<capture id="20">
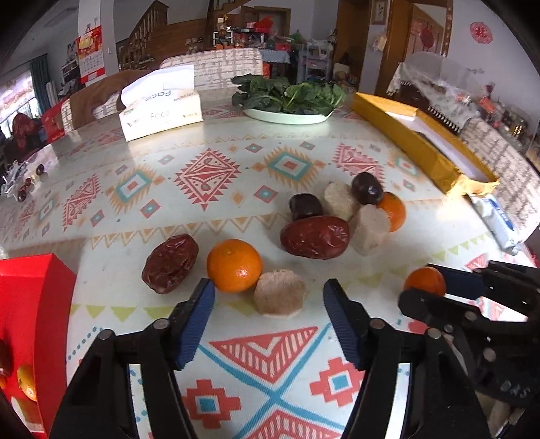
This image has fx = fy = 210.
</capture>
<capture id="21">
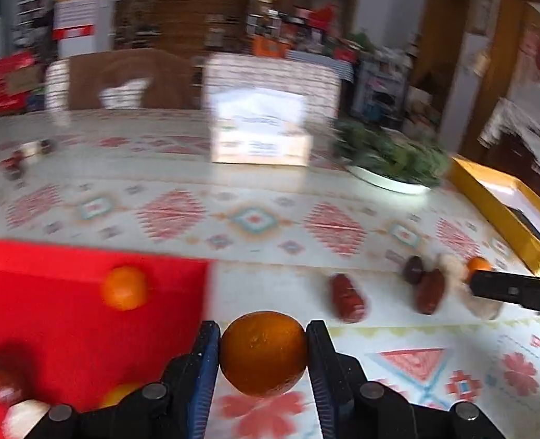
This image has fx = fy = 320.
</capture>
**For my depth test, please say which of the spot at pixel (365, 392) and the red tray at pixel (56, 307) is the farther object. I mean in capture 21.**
The red tray at pixel (56, 307) is further.

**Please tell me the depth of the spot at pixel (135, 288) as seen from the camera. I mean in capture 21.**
The camera is 0.209 m from the spot at pixel (135, 288).

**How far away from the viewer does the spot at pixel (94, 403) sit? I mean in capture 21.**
It's about 0.151 m away.

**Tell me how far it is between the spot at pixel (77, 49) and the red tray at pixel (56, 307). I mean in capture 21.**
Somewhere around 2.614 m.

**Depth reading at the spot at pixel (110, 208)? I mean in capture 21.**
0.330 m, roughly.

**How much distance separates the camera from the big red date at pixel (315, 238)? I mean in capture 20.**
Looks like 0.129 m.

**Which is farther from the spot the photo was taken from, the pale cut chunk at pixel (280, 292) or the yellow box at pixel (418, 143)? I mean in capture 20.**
The yellow box sits farther back.

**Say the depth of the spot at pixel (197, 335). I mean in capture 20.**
0.084 m or so.

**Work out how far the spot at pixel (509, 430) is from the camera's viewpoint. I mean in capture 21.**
About 0.157 m.

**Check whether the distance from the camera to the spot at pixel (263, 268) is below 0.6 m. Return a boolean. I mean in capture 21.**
true

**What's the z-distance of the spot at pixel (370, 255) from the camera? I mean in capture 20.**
It's 0.152 m away.

